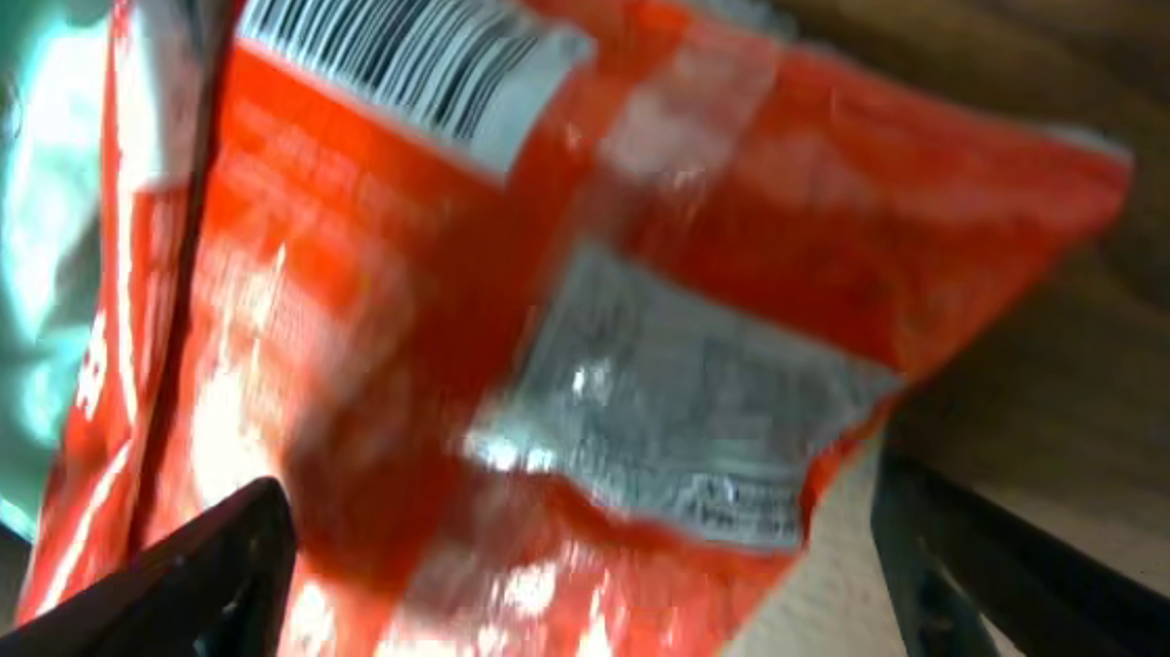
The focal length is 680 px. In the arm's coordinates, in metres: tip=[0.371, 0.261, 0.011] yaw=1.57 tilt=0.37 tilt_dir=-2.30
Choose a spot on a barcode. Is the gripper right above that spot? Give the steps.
Barcode: pixel (405, 40)
Where the gripper would land: (563, 526)
Gap right in the picture ≈ -0.016 m
Gap up in the picture ≈ 0.064 m
Picture right, in the arm's axes = (cos(yaw), sin(yaw)) = (cos(1.57), sin(1.57)) = (0.001, 1.000)
Picture up, in the arm's axes = (-sin(yaw), cos(yaw)) = (-1.000, 0.001)
Move = gap right · picture right + gap up · picture up = -0.016 · (0.001, 1.000) + 0.064 · (-1.000, 0.001) = (-0.064, -0.016) m
Goal = tip + move = (0.371, 0.261) + (-0.064, -0.016) = (0.307, 0.245) m
Length of the move = √((-0.064)² + (-0.016)²) = 0.066 m
Lined up (within 0.02 m)? 0.066 ≥ 0.02, so no
